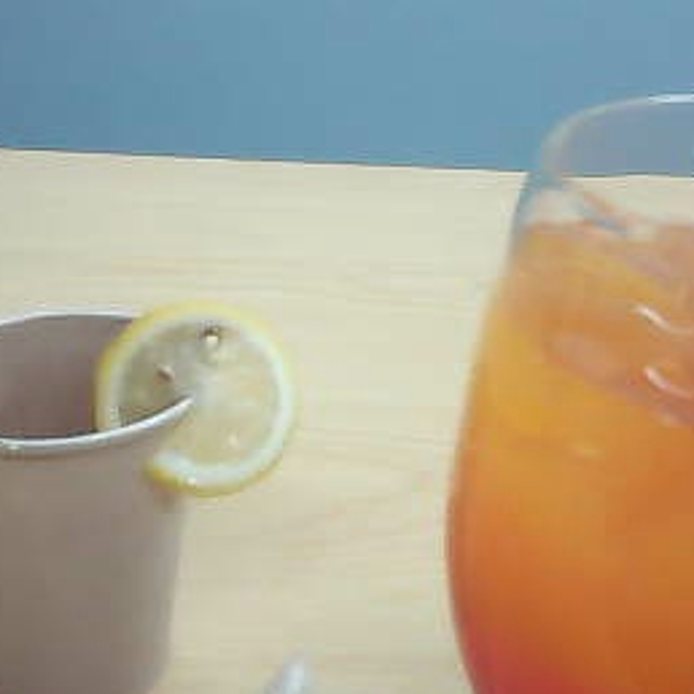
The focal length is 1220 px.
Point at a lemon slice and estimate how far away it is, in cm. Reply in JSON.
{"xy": [203, 353], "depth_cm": 31.2}
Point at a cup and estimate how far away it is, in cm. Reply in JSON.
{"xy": [63, 528], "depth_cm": 29.8}
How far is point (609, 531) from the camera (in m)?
0.14
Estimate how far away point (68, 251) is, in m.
0.63
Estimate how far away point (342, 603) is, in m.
0.38
